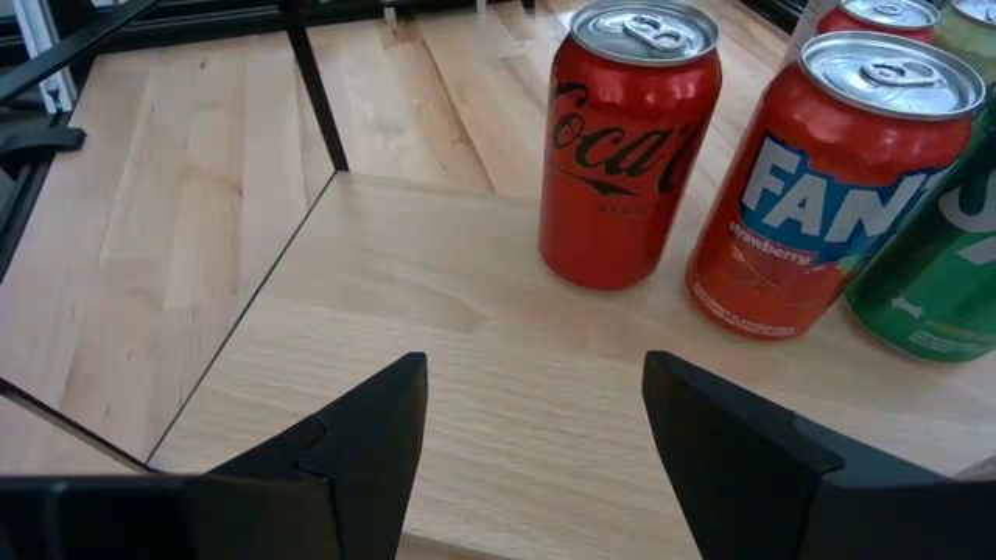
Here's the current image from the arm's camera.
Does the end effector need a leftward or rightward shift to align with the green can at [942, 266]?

right

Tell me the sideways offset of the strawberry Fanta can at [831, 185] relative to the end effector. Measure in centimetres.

10.2 right

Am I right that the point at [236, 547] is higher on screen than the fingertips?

No

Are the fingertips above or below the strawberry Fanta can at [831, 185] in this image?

Below

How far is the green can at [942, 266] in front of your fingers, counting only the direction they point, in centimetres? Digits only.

9.4

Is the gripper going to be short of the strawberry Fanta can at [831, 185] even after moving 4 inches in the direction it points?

No

